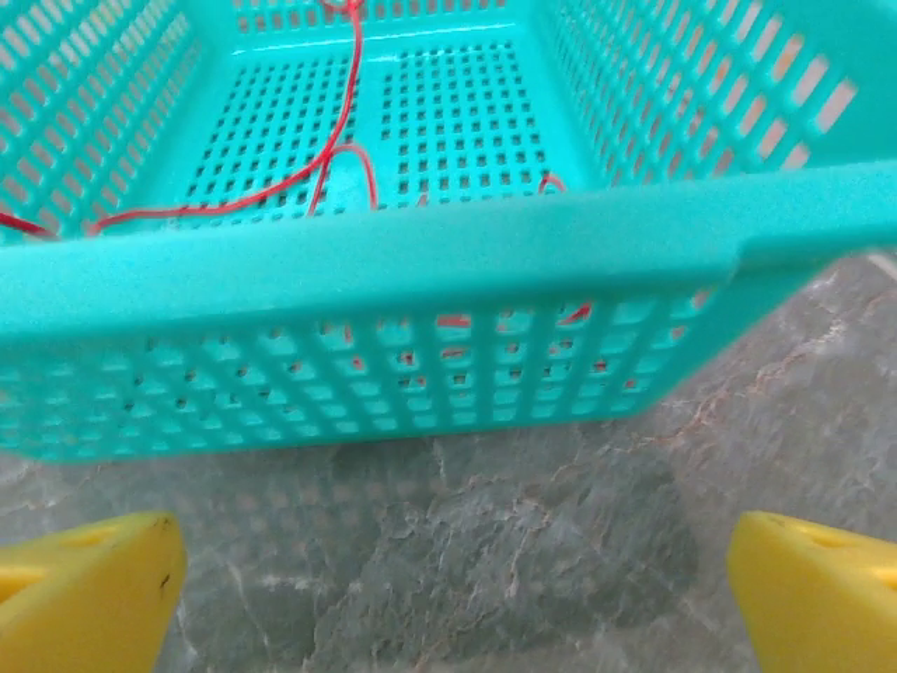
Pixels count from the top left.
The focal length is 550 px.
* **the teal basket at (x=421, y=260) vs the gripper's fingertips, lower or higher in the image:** higher
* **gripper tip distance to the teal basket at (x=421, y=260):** 5 cm
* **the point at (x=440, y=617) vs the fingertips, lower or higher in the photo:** lower
